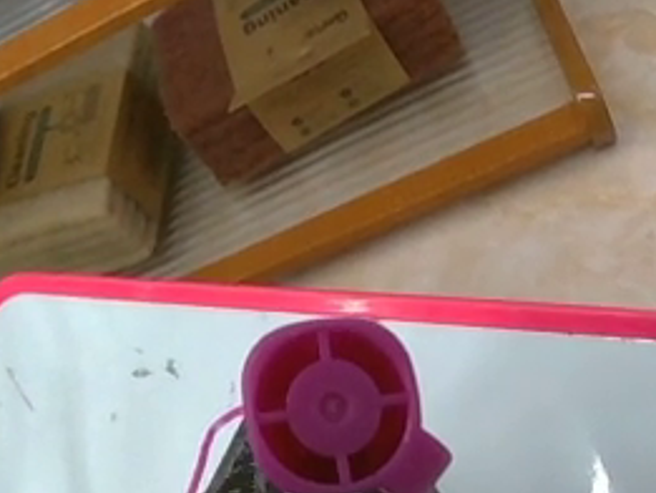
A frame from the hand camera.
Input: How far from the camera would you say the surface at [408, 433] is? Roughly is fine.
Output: 4 inches
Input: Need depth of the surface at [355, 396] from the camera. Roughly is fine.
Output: 4 inches
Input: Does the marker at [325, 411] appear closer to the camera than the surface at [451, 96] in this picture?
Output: yep
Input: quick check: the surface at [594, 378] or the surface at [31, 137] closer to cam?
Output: the surface at [594, 378]
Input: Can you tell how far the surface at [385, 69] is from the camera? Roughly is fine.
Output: 20 inches
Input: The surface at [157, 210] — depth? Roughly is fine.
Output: 21 inches
